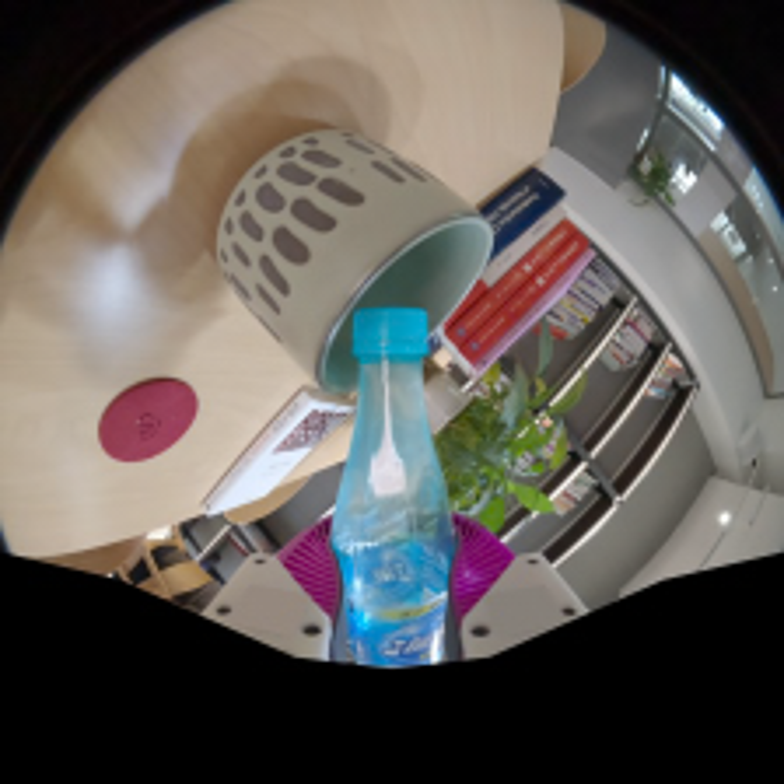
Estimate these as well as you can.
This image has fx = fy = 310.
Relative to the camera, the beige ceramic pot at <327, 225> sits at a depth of 77 millimeters.
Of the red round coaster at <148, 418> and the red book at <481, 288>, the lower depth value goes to the red round coaster.
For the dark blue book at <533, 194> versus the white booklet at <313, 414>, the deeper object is the white booklet.
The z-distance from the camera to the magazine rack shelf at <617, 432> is 1708 millimeters.
